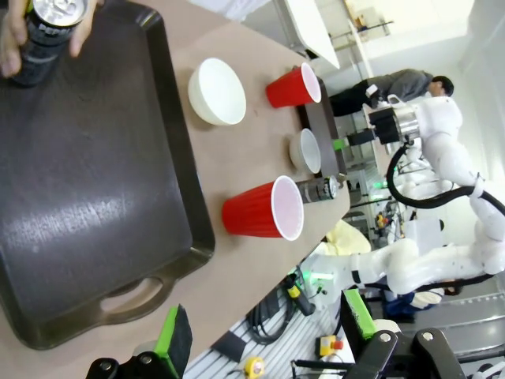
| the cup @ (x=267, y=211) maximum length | 5 in. |
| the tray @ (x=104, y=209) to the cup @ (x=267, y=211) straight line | 8 in. |
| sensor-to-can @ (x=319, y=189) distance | 23 in. |
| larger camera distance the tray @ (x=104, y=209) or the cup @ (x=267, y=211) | The cup. |
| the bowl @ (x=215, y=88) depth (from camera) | 16 in. |
